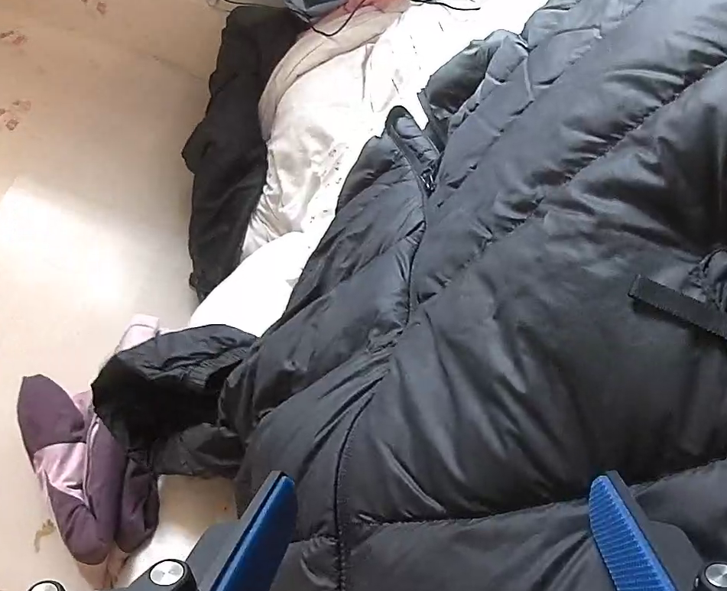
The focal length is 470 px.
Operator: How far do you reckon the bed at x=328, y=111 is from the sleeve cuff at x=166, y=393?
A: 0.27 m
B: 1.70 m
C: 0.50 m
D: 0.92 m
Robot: C
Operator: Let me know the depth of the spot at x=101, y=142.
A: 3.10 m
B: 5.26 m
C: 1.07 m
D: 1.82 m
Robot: C
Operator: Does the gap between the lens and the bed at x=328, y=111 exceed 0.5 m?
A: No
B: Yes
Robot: B
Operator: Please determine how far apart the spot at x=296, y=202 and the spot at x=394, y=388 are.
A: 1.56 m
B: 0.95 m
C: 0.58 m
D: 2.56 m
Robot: C
